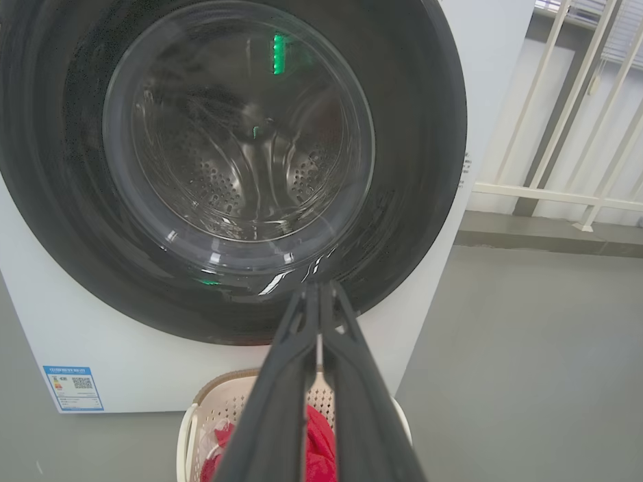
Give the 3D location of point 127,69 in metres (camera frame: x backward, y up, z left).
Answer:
(-0.316, 0.168, 0.191)

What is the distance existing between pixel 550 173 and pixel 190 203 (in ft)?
5.282

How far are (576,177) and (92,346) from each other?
180.8cm

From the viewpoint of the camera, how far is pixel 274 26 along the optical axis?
0.316 metres

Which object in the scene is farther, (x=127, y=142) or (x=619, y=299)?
(x=619, y=299)

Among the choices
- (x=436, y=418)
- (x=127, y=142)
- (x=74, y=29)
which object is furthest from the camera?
(x=436, y=418)

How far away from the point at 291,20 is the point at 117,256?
12.22 inches

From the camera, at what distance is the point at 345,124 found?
38.2 centimetres

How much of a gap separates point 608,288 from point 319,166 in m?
1.315

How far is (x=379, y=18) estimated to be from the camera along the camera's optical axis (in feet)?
0.959

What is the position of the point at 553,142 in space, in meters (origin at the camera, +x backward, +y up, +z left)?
(-1.385, 0.415, -0.982)

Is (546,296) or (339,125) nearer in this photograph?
(339,125)

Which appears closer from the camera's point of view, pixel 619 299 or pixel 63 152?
pixel 63 152

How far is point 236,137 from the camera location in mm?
404

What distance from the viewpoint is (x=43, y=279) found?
1.309ft

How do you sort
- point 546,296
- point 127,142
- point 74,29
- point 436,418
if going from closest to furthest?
1. point 74,29
2. point 127,142
3. point 436,418
4. point 546,296

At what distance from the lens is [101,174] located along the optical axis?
35.0cm

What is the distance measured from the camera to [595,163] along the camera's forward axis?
4.671 ft

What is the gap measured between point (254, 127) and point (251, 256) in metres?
0.169

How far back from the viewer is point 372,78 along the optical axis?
1.067ft

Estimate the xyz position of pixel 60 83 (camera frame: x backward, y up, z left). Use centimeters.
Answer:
(-28.7, 14.2, 23.6)

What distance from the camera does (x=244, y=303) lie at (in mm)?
426

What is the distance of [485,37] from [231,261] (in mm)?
399
